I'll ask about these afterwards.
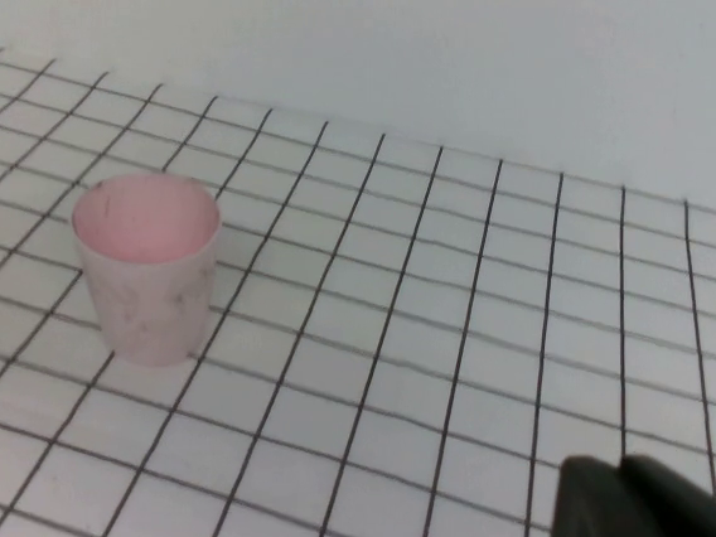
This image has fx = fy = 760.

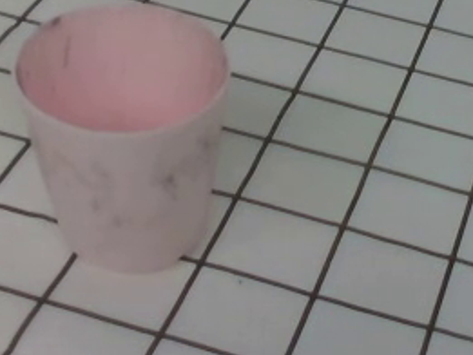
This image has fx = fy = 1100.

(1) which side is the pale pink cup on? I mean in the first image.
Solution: left
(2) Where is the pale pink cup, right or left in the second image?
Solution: left
